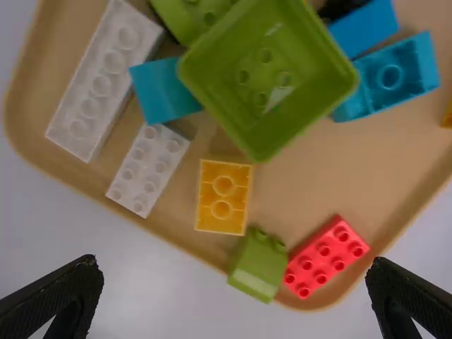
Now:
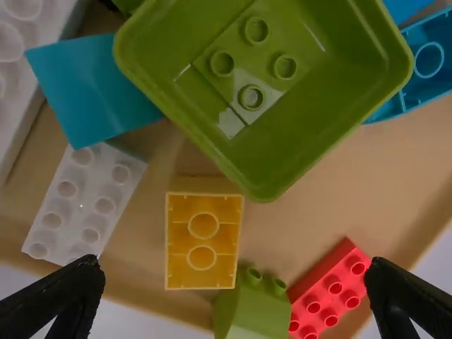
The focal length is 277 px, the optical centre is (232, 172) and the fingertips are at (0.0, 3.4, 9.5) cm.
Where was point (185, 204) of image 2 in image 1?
[212, 169]
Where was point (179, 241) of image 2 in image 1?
[207, 196]
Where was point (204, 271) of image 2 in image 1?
[223, 220]
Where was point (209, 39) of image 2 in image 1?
[234, 62]
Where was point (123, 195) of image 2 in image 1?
[173, 162]
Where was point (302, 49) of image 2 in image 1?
[296, 68]
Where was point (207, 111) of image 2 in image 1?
[231, 107]
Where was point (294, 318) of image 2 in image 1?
[290, 272]
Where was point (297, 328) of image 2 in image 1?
[292, 281]
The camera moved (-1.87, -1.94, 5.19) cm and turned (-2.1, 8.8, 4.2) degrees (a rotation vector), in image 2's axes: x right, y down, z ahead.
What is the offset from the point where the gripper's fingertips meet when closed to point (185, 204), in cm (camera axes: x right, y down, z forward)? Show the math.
In image 1: (212, 169)
Lens distortion: small
Without the rotation = (212, 169) rotated by (2.1, -8.8, -4.2) degrees = (168, 162)
Shift in y = 162 - 204 = -42 px
Pixels from centre = 162 - 172 = -10 px
Depth = (focal length · move down - pixels from centre · move ahead) / shift = (277 · (-1.94) - (-10) · 5.19) / (-42) = (-537.38 - (-51.9)) / (-42) = -485.48 / (-42) = 11.6 cm
Right of the camera = (x - centre x) · depth / focal length = (185 - 232) · 11.6 / 277 = -2.0 cm
Down from the camera = (y - centre y) · depth / focal length = (204 - 172) · 11.6 / 277 = 1.3 cm
Offset = (right, down, depth) - fingertips = (-2.0, 1.3, 11.6) - (0.0, 3.4, 9.5) = (-2.0, -2.1, 2.1) cm
Between the fingers? no
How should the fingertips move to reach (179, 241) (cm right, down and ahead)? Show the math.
In image 1: (207, 196)
Lens distortion: small
Without the rotation = (207, 196) rotated by (2.1, -8.8, -4.2) degrees = (165, 190)
Shift in y = 190 - 241 = -51 px
Pixels from centre = 190 - 172 = 18 px
Depth = (focal length · move down - pixels from centre · move ahead) / shift = (277 · (-1.94) - 18 · 5.19) / (-51) = (-537.38 - 93.42) / (-51) = -630.8 / (-51) = 12.4 cm
Right of the camera = (x - centre x) · depth / focal length = (179 - 232) · 12.4 / 277 = -2.4 cm
Down from the camera = (y - centre y) · depth / focal length = (241 - 172) · 12.4 / 277 = 3.1 cm
Offset = (right, down, depth) - fingertips = (-2.4, 3.1, 12.4) - (0.0, 3.4, 9.5) = (-2.4, -0.3, 2.9) cm
Between the fingers? no
